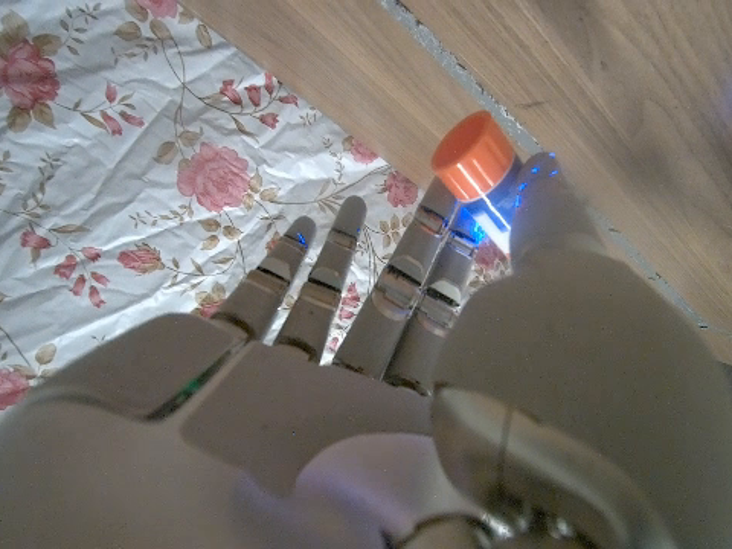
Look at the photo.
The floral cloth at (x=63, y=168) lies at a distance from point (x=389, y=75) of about thirty-six centimetres.
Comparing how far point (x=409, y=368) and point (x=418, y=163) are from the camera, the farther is point (x=418, y=163).
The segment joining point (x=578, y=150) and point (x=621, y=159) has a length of three centimetres.
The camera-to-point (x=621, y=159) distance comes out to twenty-five centimetres.
